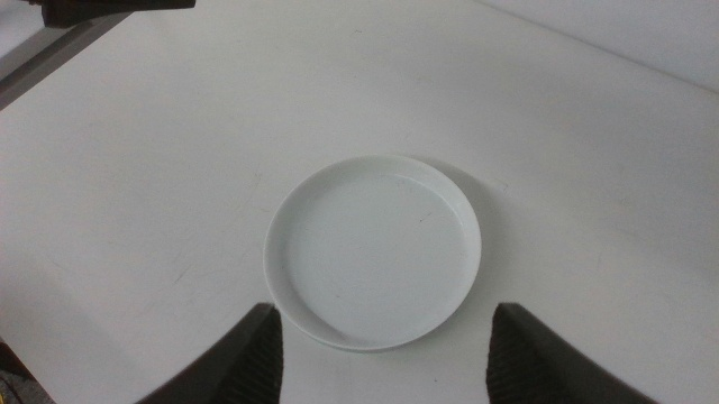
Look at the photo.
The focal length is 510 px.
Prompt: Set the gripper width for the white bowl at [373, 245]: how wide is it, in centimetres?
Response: about 18.3 cm

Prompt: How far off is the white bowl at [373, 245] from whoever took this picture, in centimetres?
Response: about 44.8 cm

